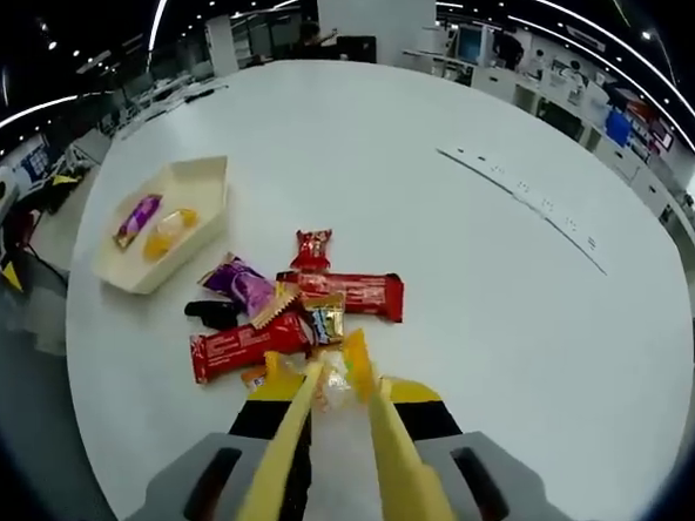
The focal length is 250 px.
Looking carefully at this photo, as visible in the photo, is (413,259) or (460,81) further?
(460,81)

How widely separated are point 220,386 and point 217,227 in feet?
0.466

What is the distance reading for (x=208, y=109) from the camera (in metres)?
0.564

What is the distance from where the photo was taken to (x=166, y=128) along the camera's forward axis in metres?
0.537

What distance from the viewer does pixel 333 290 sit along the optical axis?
0.171 meters

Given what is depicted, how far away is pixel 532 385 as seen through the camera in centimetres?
12.8

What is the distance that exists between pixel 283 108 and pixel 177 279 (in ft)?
1.434

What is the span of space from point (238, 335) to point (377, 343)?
93mm

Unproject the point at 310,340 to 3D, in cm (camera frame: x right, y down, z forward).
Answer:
(-2.4, 5.1, 15.2)

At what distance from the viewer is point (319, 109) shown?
432 mm

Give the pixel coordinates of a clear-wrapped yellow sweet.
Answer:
(333, 380)

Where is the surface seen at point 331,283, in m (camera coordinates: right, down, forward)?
(-0.011, 0.016, 0.175)

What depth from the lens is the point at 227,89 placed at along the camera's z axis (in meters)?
0.745

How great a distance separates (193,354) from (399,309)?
15.0 centimetres

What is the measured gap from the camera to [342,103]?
0.451 metres

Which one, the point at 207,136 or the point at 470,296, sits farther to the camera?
the point at 207,136

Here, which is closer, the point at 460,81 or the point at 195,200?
the point at 195,200

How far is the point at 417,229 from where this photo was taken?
0.221m
